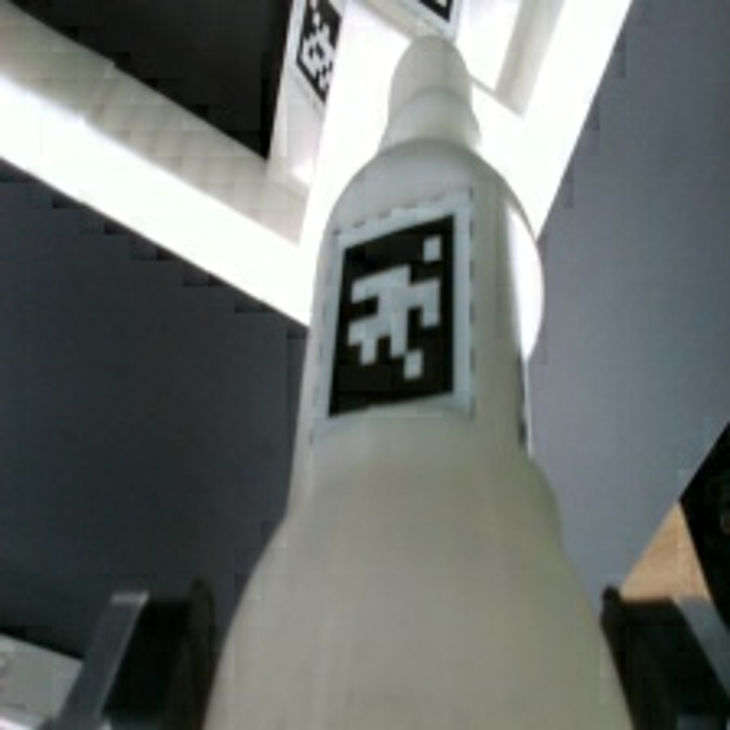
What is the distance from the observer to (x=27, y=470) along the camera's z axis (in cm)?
30.2

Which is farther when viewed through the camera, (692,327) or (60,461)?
(60,461)

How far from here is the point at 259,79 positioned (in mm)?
215

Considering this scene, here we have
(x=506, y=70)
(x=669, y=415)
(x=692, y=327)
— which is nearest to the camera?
(x=506, y=70)

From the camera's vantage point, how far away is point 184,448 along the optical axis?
29.3 centimetres

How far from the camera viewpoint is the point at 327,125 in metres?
0.16

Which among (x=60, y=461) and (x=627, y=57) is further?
(x=60, y=461)

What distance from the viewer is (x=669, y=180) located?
0.755 feet

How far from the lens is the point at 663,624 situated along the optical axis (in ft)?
0.28

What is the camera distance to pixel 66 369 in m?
0.27

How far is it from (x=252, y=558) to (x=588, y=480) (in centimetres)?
20.6

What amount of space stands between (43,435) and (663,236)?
32.9cm

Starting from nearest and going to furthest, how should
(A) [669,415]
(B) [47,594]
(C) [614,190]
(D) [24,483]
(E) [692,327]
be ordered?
(C) [614,190], (E) [692,327], (A) [669,415], (D) [24,483], (B) [47,594]

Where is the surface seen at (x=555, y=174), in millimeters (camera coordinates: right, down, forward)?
(70, -39, 194)

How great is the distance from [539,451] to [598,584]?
0.276 ft

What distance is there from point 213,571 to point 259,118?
0.18m

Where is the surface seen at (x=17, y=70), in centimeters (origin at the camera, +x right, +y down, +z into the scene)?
(-13.0, -6.0, 19.0)

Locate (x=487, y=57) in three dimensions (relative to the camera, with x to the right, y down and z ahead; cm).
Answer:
(4.6, -6.6, 20.2)

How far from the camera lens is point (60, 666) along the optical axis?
36.4 cm

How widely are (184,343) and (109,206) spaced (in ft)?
0.23

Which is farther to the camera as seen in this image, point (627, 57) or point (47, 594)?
point (47, 594)

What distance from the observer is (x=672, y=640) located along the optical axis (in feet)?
0.27

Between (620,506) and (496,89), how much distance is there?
6.96 inches
